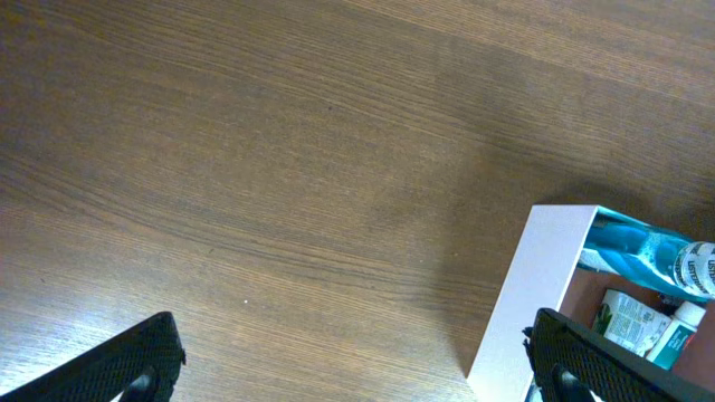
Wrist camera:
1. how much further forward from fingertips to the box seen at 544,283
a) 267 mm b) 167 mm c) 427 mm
b
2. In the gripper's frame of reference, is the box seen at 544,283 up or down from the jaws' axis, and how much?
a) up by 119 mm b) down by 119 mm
b
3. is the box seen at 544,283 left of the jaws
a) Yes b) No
b
